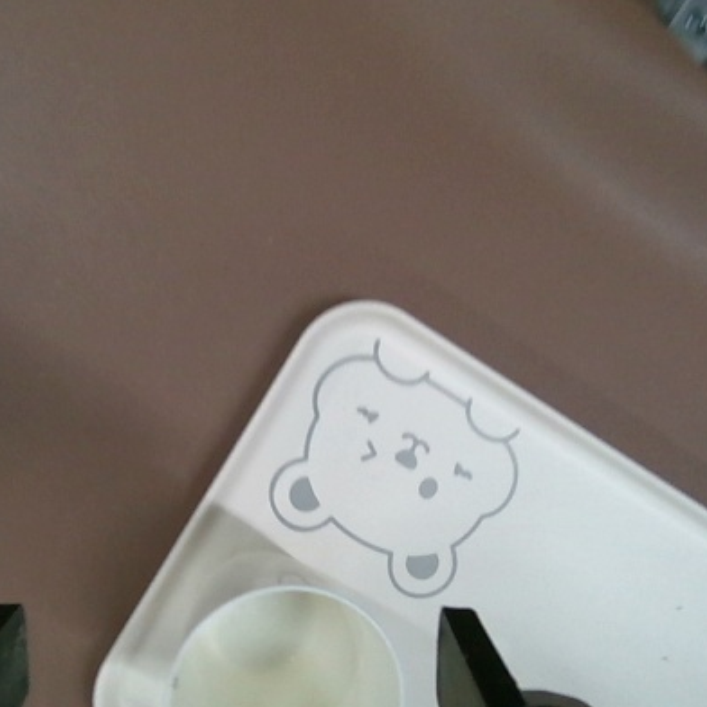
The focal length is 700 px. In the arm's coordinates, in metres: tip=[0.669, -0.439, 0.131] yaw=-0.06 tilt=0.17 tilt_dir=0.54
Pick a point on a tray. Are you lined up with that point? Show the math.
Tray: at (408, 473)
Where the gripper would land: (208, 531)
Error right in the picture ~ 0.088 m
Error up in the picture ~ 0.021 m
Picture right, in the arm's axes = (cos(yaw), sin(yaw)) = (cos(-0.06), sin(-0.06)) = (0.998, -0.060)
Picture up, in the arm's axes = (-sin(yaw), cos(yaw)) = (0.060, 0.998)
Move = error right * picture right + error up * picture up = 0.088 * (0.998, -0.060) + 0.021 * (0.060, 0.998) = (0.089, 0.016) m
Goal = tip + move = (0.669, -0.439) + (0.089, 0.016) = (0.758, -0.423) m
Distance to move = sqrt(0.089**2 + 0.016**2) = 0.090 m
Lined up (within 0.02 m)? 0.090 >= 0.02, so no
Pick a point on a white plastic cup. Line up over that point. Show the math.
White plastic cup: at (284, 684)
Where the gripper would land: (208, 531)
Error right in the picture ~ 0.030 m
Error up in the picture ~ -0.066 m
Picture right, in the arm's axes = (cos(yaw), sin(yaw)) = (cos(-0.06), sin(-0.06)) = (0.998, -0.060)
Picture up, in the arm's axes = (-sin(yaw), cos(yaw)) = (0.060, 0.998)
Move = error right * picture right + error up * picture up = 0.030 * (0.998, -0.060) + (-0.066) * (0.060, 0.998) = (0.026, -0.068) m
Goal = tip + move = (0.669, -0.439) + (0.026, -0.068) = (0.695, -0.507) m
Distance to move = sqrt(0.026**2 + (-0.068)**2) = 0.073 m
Lined up to begin with (within 0.02 m)? 0.073 >= 0.02, so no
